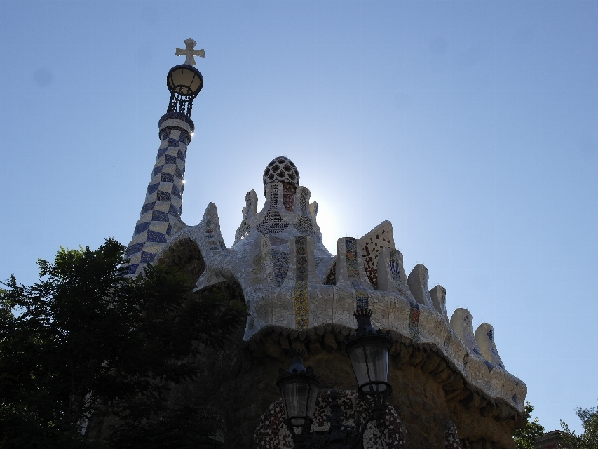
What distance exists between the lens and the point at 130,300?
584 centimetres

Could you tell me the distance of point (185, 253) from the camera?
9.04m

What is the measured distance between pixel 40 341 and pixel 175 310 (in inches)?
46.8

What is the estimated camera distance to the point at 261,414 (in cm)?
634

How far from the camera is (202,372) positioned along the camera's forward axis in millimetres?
7490

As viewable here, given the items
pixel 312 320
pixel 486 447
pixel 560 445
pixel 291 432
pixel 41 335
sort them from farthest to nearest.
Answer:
pixel 560 445 → pixel 486 447 → pixel 312 320 → pixel 41 335 → pixel 291 432

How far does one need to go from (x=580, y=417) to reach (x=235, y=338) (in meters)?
9.48

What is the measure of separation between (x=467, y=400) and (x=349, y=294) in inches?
84.9

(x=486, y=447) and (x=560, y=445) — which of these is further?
(x=560, y=445)

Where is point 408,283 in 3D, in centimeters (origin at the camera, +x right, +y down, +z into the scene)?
(128, 69, 773)

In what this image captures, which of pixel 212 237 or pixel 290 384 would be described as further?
pixel 212 237

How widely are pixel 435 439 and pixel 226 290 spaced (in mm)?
2884

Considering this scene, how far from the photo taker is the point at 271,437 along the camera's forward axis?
6.14 metres

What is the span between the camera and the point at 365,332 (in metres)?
3.62

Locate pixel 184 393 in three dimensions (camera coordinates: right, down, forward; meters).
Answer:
(-1.31, 1.93, 7.48)

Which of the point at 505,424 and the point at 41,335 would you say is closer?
the point at 41,335

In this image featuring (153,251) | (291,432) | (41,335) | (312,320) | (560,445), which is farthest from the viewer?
(560,445)

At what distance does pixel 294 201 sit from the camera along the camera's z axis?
10.2 m

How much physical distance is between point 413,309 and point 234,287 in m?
2.13

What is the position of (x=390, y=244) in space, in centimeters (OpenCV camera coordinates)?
(108, 24, 780)

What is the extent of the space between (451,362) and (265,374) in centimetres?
204

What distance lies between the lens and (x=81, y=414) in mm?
5336

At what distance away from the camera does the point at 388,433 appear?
238 inches
